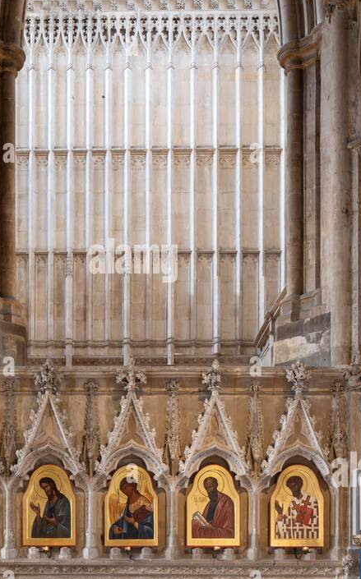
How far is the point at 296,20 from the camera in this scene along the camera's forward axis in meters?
13.3

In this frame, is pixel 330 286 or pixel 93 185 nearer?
pixel 330 286

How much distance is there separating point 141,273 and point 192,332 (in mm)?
1504

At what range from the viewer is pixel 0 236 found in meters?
13.0

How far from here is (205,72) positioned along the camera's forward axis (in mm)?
21248

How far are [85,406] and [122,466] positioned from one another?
725 millimetres

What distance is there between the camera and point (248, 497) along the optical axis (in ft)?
37.4

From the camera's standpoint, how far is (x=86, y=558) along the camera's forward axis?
11.2m

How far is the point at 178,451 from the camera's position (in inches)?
447

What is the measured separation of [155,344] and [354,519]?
982cm

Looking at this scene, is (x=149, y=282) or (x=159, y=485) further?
(x=149, y=282)

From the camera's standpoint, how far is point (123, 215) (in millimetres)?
21111

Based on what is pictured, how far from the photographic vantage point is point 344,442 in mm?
11461

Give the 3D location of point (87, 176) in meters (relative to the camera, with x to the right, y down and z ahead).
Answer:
(-1.78, -2.17, 21.09)

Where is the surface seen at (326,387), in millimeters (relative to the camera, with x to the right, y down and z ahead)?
(1506, 1015, 11489)

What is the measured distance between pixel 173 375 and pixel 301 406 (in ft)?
4.44

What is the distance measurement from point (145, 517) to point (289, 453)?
1.61m

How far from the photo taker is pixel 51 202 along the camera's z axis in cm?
2107

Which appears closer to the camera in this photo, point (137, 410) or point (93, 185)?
point (137, 410)

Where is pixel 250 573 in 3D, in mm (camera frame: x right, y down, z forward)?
(708, 2889, 11204)

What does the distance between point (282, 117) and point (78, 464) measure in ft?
38.5
